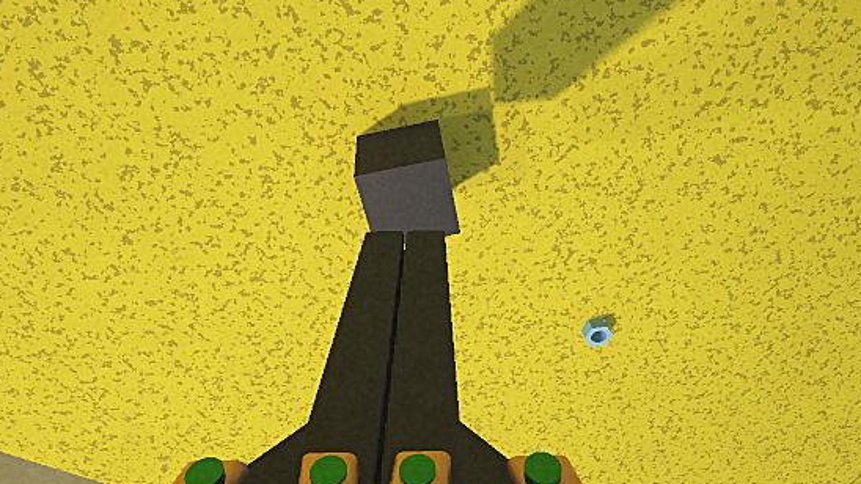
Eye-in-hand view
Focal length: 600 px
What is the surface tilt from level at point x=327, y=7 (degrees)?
roughly 0°
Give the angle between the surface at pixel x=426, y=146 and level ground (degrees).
roughly 90°
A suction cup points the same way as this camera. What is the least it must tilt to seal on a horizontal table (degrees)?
roughly 36°
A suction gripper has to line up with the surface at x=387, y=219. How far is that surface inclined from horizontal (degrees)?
roughly 0°
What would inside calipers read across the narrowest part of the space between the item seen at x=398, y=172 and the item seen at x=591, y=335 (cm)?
roughly 8.1cm
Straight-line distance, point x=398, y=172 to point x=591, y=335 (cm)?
roughly 11.3cm
